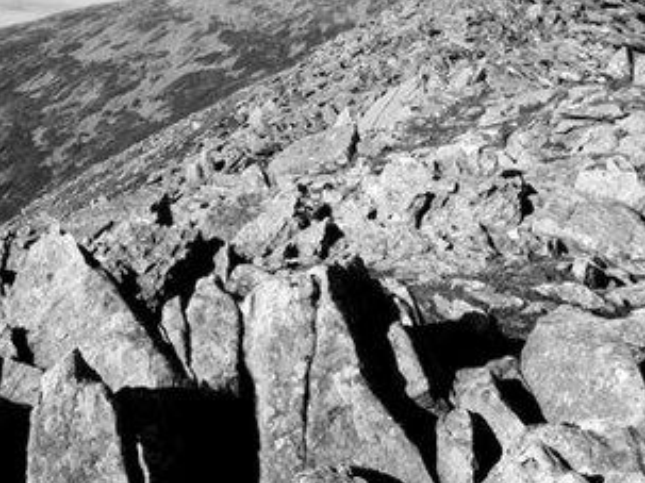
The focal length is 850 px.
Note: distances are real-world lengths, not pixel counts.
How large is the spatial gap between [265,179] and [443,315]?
21910 mm

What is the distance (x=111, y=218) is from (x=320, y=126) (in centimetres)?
1669

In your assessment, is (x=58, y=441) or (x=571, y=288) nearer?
(x=58, y=441)

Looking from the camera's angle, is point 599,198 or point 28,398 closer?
point 28,398

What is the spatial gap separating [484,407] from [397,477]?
254cm

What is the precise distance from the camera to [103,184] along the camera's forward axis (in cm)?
7023

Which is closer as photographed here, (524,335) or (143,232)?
(524,335)

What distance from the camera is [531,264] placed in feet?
92.0

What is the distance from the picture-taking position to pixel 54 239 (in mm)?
22321

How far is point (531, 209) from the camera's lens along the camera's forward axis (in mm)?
31772

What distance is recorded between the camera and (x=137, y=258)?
1101 inches

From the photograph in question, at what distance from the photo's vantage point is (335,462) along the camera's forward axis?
16.8 m

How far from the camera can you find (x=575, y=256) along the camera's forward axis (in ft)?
91.7

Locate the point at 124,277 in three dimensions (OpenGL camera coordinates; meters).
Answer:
(-5.58, -1.05, -23.64)

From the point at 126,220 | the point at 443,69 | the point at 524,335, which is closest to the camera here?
the point at 524,335

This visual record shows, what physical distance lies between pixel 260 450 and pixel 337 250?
1567cm

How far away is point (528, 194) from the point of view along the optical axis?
1285 inches

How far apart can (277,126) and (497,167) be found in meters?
25.0

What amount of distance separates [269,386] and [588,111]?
27.0 m

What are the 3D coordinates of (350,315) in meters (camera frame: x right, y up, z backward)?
(0.36, -1.53, -18.45)

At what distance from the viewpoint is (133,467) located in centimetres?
1493

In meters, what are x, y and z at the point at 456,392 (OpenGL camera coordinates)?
(2.40, -3.07, -19.03)

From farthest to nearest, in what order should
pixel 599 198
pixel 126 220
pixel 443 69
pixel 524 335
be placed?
1. pixel 443 69
2. pixel 126 220
3. pixel 599 198
4. pixel 524 335
